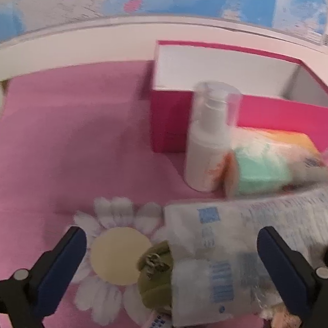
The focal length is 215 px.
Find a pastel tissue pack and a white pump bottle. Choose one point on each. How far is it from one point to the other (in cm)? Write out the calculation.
Pastel tissue pack: pixel (273, 163), depth: about 19.5 cm
White pump bottle: pixel (211, 146), depth: about 19.4 cm
Gap across the image: about 6.7 cm
Depth gap = 19.5 - 19.4 = 0.1 cm
Total distance = sqrt(gap across the image^2 + depth gap^2) = sqrt(6.7^2 + 0.1^2) = 6.7 cm
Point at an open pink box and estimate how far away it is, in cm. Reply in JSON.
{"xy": [249, 118], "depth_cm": 23.3}
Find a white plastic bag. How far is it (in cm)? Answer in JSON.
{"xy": [249, 250], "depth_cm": 11.6}
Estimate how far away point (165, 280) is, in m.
0.119
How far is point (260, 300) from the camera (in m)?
0.101
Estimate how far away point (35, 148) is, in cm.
28.0
